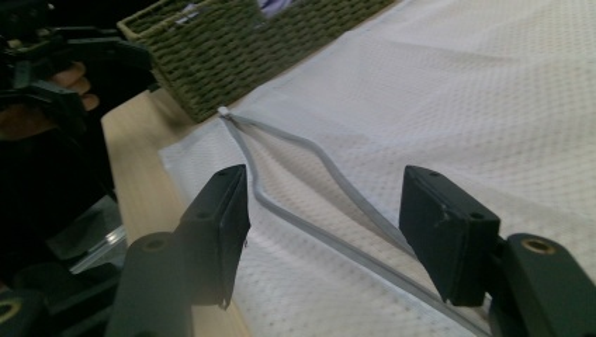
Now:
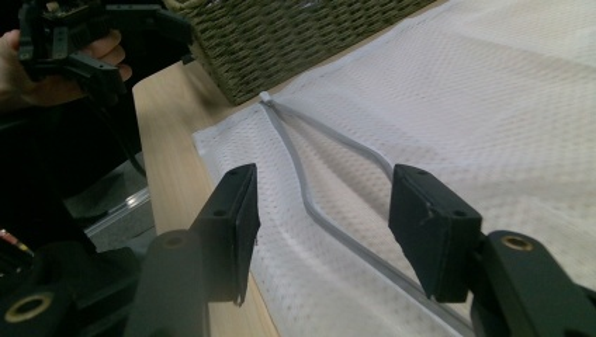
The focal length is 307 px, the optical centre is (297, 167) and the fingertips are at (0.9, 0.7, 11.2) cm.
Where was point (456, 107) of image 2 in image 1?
[385, 100]
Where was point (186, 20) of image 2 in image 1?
[144, 48]
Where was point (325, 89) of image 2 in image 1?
[277, 98]
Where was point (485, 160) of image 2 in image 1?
[405, 139]
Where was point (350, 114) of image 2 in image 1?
[298, 116]
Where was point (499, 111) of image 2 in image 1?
[420, 99]
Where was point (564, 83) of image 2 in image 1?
[471, 72]
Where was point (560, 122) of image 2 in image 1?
[465, 102]
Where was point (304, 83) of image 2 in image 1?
[258, 96]
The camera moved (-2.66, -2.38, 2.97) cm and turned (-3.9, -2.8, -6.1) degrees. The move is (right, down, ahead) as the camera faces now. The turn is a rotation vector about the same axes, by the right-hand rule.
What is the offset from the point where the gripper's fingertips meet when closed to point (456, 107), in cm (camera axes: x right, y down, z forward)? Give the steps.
Same point in image 1: (385, 100)
Lens distortion: small
Corrected for the turn = (385, 100) rotated by (3.9, 2.8, 6.1) degrees = (411, 87)
Disparity in x = 411 - 456 = -45 px
Pixels from centre = 411 - 297 = 114 px
Depth = (focal length × move right - pixels from centre × move ahead) / disparity = (307 × (-2.66) - 114 × 2.97) / (-45) = (-816.62 - 338.58) / (-45) = -1155.2 / (-45) = 25.7 cm
Right of the camera = (x - centre x) × depth / focal length = (456 - 297) × 25.7 / 307 = 13.3 cm
Down from the camera = (y - centre y) × depth / focal length = (107 - 167) × 25.7 / 307 = -5.0 cm
From the fingertips = (right, down, depth) - fingertips = (13.3, -5.0, 25.7) - (0.9, 0.7, 11.2) = (12.4, -5.7, 14.5) cm
Between the fingers? no
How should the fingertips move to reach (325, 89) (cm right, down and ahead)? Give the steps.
Same point in image 1: (277, 98)
Lens distortion: small
Corrected for the turn = (277, 98) rotated by (3.9, 2.8, 6.1) degrees = (300, 75)
Disparity in x = 300 - 325 = -25 px
Pixels from centre = 300 - 297 = 3 px
Depth = (focal length × move right - pixels from centre × move ahead) / disparity = (307 × (-2.66) - 3 × 2.97) / (-25) = (-816.62 - 8.91) / (-25) = -825.53 / (-25) = 33.0 cm
Right of the camera = (x - centre x) × depth / focal length = (325 - 297) × 33.0 / 307 = 3.0 cm
Down from the camera = (y - centre y) × depth / focal length = (89 - 167) × 33.0 / 307 = -8.4 cm
From the fingertips = (right, down, depth) - fingertips = (3.0, -8.4, 33.0) - (0.9, 0.7, 11.2) = (2.1, -9.1, 21.8) cm
Between the fingers? no
